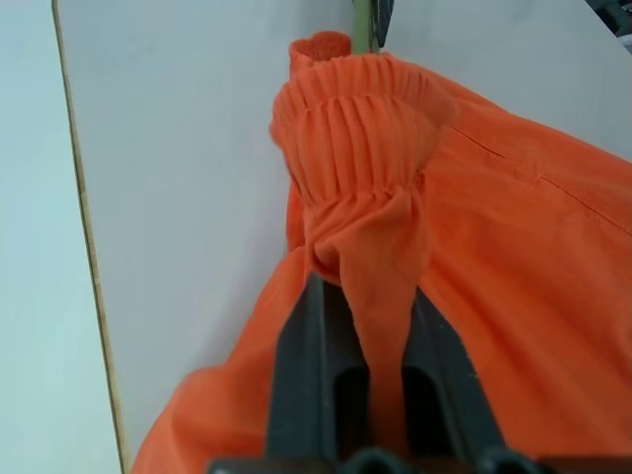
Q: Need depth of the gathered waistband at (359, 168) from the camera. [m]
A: The camera is 0.067 metres from the gathered waistband at (359, 168).
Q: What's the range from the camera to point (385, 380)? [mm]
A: Maybe 63 millimetres.
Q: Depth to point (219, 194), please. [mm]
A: Estimated at 255 millimetres.
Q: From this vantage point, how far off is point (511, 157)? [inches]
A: It's roughly 7.7 inches from the lens.
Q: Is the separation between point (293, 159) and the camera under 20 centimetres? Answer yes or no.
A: Yes
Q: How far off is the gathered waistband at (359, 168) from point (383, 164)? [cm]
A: I'd say 0.5 centimetres.
